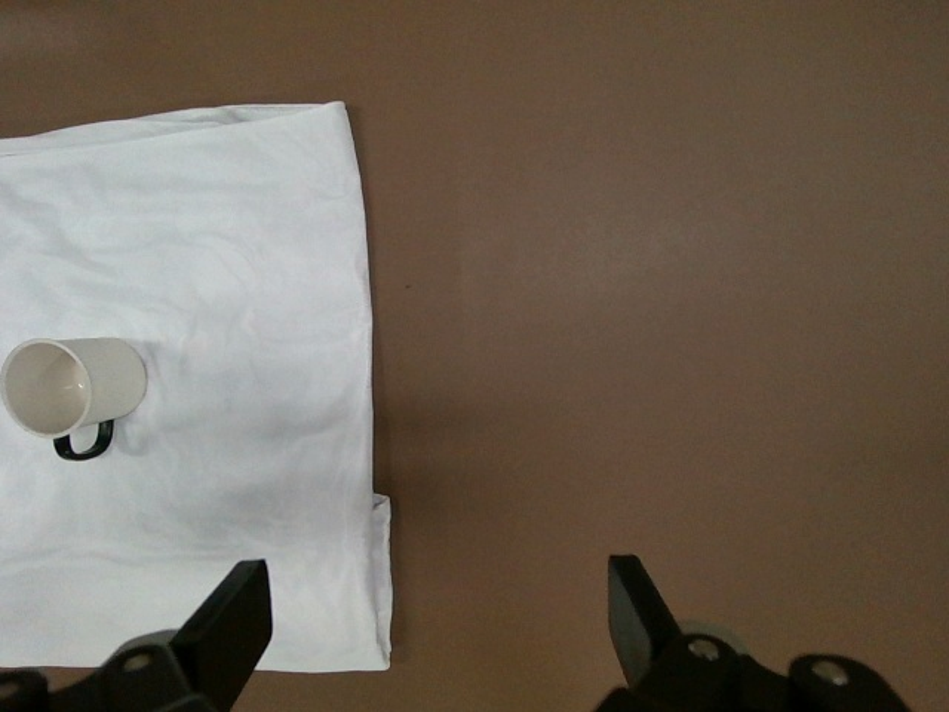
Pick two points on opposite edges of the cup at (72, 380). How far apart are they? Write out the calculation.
True size ≈ 10.7 cm
Edge pixels: (35, 433), (102, 339)
Size in the image = √((102 - 35)² + (433 - 339)²) = 115 px
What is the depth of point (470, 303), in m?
0.597
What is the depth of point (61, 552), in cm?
62.4
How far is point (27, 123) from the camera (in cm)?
61.9
